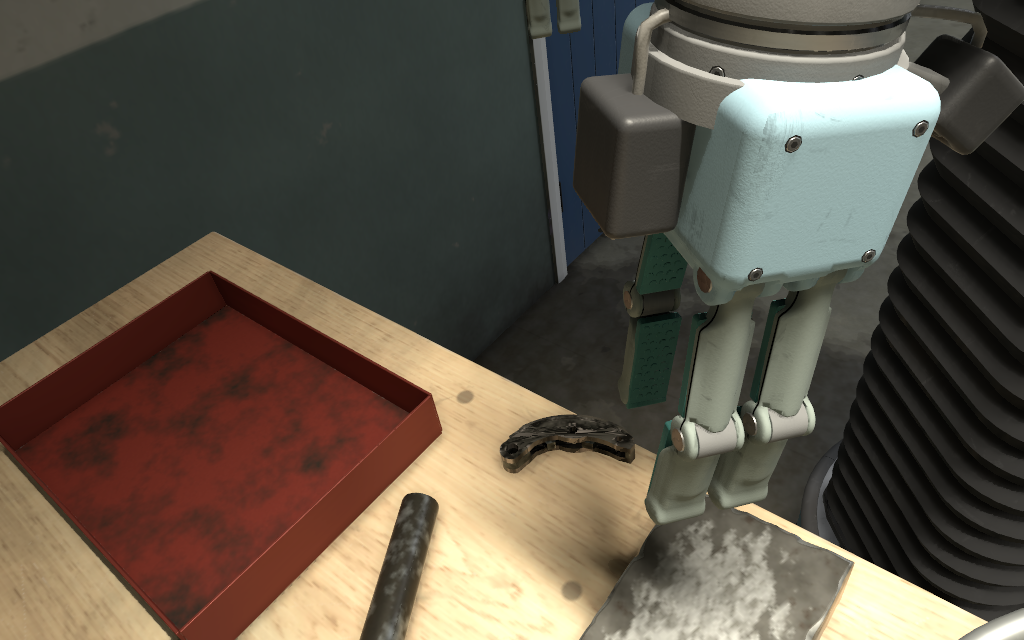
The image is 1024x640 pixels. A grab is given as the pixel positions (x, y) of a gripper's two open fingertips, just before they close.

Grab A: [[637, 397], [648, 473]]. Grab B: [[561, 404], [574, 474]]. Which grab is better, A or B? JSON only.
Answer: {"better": "B", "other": "slips"}

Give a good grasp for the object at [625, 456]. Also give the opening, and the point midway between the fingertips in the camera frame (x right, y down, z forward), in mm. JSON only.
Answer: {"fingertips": [[564, 411], [568, 465]], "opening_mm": 44, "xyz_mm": [36, 77, 467]}

